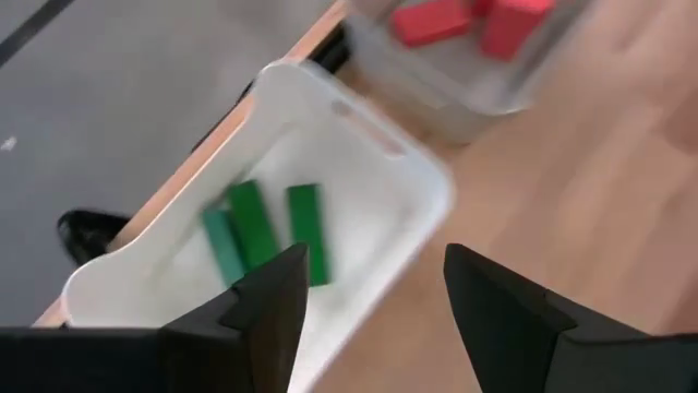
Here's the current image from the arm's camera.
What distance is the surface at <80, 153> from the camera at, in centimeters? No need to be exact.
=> Roughly 114 cm
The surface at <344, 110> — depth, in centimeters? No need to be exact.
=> Roughly 23 cm
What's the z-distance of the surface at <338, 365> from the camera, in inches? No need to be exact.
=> Roughly 10 in
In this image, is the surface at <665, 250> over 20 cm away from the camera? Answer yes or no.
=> Yes
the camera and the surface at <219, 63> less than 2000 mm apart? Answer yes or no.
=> Yes
